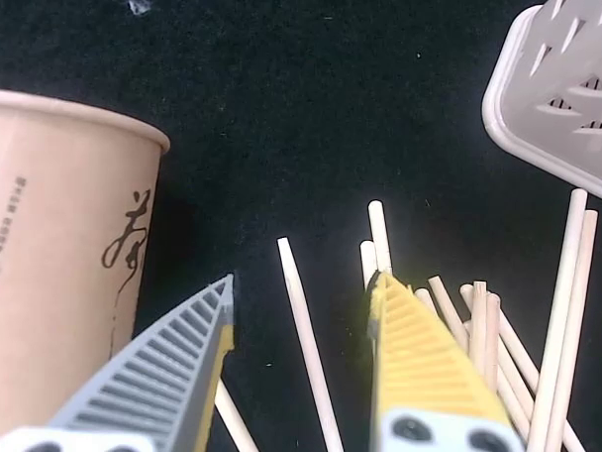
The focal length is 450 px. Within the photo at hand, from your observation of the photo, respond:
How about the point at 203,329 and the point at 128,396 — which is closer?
the point at 128,396

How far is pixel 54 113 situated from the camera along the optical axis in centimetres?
10.8

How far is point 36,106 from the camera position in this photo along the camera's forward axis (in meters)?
0.106

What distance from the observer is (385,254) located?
18.4 cm

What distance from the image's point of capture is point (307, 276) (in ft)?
0.588

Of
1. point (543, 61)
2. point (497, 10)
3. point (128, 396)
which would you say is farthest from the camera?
point (497, 10)

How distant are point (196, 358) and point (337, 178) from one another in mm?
111

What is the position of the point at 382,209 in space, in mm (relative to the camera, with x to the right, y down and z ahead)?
(34, -7, 187)

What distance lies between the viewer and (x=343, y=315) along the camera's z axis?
0.586 feet

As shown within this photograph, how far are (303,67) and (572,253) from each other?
13.7 centimetres

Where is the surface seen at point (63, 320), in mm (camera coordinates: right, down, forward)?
(-62, 25, 117)

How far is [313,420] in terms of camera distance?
0.562 ft

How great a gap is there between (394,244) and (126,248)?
4.12 inches

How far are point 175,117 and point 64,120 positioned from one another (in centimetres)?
7.4

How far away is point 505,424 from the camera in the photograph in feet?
0.258

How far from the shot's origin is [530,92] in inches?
6.71

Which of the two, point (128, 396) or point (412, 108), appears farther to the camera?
point (412, 108)

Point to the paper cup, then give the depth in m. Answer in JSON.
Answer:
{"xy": [54, 240], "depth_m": 0.114}
